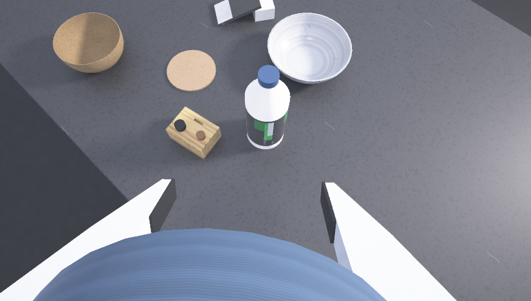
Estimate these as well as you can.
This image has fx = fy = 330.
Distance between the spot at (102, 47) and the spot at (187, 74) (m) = 0.191
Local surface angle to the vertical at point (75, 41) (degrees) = 36
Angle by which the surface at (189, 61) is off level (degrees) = 0
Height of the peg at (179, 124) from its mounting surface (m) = 0.012
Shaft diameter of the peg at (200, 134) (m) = 0.016
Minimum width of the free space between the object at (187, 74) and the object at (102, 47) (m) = 0.088
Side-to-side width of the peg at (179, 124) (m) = 0.019
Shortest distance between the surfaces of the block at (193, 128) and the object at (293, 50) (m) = 0.158
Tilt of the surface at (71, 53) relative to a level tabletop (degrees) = 50
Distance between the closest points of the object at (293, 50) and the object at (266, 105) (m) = 0.067
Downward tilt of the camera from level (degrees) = 68
